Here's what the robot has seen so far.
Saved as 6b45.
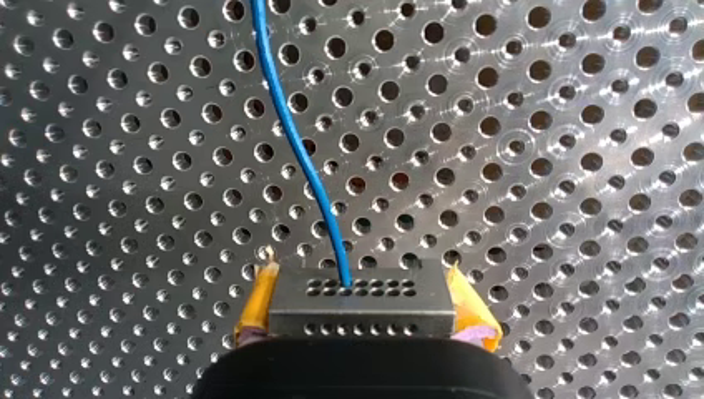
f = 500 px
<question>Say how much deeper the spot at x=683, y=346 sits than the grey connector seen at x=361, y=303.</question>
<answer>About 123 millimeters</answer>
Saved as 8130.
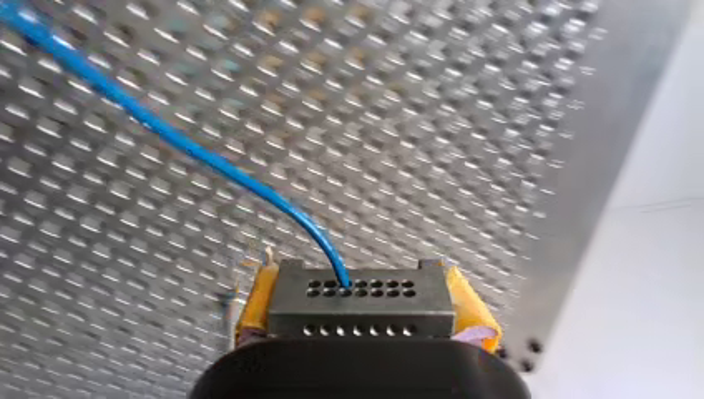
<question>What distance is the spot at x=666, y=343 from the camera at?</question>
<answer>About 487 millimeters</answer>
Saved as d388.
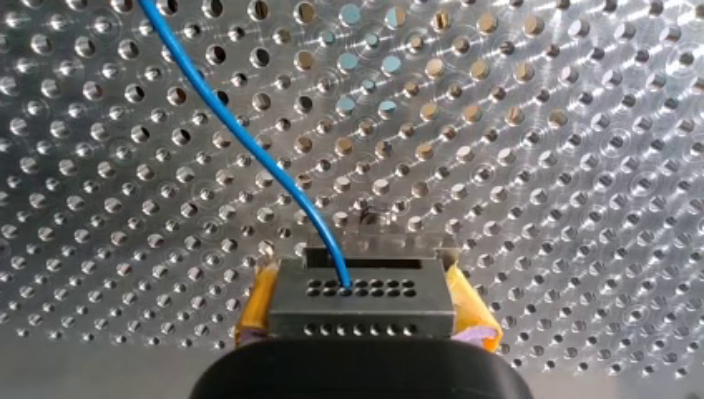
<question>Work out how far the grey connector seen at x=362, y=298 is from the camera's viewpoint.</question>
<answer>About 112 millimeters</answer>
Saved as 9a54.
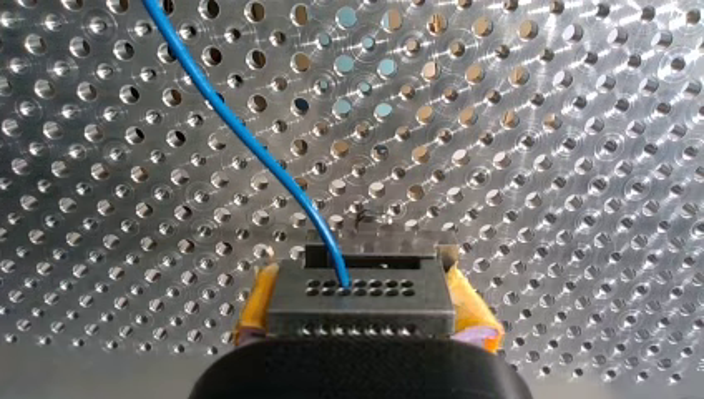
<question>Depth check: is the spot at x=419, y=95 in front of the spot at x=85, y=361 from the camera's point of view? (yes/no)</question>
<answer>Yes</answer>
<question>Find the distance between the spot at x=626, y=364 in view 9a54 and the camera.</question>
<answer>About 302 millimeters</answer>
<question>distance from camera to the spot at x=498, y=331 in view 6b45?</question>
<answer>About 116 millimeters</answer>
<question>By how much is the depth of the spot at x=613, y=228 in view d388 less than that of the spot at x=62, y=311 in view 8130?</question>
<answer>41 millimeters</answer>
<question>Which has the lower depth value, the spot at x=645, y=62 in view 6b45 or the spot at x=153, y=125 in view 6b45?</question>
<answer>The spot at x=645, y=62 in view 6b45</answer>
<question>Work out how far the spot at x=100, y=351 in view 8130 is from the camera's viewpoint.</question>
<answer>About 333 millimeters</answer>
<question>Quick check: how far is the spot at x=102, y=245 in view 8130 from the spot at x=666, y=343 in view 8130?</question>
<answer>About 502 millimeters</answer>
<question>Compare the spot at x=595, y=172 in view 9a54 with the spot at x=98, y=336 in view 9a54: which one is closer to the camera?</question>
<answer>The spot at x=595, y=172 in view 9a54</answer>
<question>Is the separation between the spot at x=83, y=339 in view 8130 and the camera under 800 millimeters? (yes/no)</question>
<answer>Yes</answer>
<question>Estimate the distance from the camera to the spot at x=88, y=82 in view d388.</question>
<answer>About 237 millimeters</answer>
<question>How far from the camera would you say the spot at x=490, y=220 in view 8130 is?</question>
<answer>About 324 millimeters</answer>
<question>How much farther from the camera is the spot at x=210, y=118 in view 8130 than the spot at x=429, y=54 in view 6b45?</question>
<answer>38 millimeters</answer>
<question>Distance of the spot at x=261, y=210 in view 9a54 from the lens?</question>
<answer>About 262 millimeters</answer>
